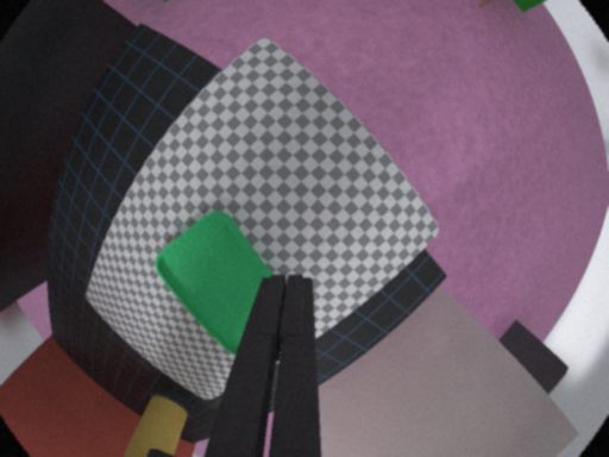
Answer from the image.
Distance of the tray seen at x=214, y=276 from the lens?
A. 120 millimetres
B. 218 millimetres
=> B
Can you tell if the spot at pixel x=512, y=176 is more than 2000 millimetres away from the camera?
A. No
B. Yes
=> A
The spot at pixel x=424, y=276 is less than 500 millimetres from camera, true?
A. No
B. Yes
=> B
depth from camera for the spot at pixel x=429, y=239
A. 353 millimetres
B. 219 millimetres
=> B
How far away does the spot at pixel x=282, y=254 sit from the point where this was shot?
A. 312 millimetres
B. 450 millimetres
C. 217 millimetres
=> C
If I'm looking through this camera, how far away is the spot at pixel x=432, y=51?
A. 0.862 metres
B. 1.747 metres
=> A
